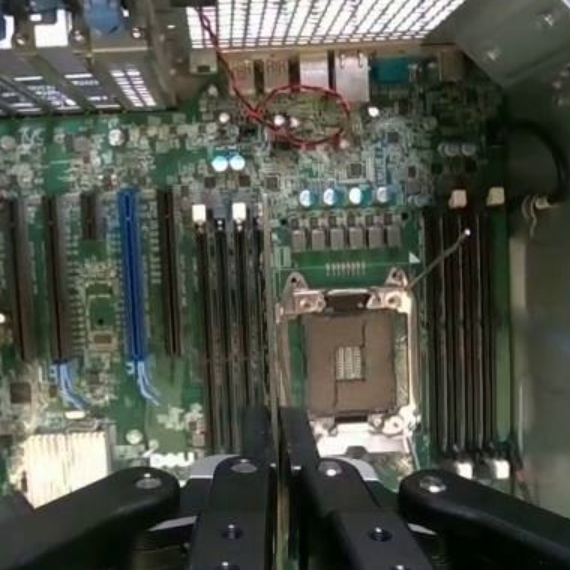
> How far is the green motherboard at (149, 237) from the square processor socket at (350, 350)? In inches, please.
5.0 inches
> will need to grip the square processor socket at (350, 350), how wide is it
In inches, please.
2.0 inches
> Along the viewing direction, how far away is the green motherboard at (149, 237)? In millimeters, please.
326 millimeters
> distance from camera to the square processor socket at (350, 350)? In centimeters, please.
32.9 centimeters
